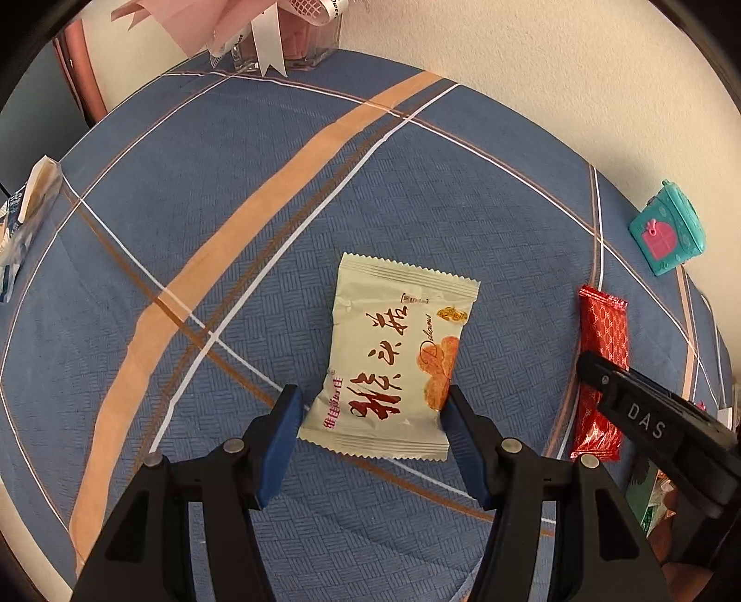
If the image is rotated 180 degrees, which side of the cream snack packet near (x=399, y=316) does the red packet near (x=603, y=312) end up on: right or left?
left
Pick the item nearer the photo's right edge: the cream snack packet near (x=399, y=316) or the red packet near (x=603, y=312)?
the red packet
